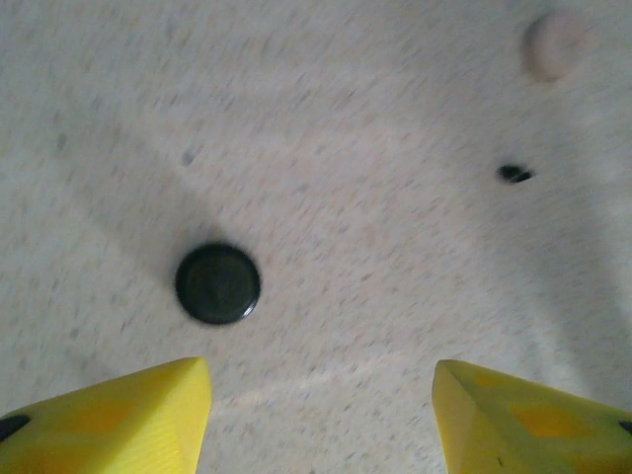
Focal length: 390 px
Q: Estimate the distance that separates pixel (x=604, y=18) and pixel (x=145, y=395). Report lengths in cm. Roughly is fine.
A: 43cm.
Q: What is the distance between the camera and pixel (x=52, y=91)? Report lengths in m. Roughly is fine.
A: 0.20m.
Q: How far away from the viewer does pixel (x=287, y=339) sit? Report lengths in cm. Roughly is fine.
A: 25cm.
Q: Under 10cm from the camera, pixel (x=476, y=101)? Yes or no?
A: No.
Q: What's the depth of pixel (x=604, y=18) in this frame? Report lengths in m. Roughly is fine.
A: 0.32m.
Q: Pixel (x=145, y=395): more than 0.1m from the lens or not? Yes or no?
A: No.
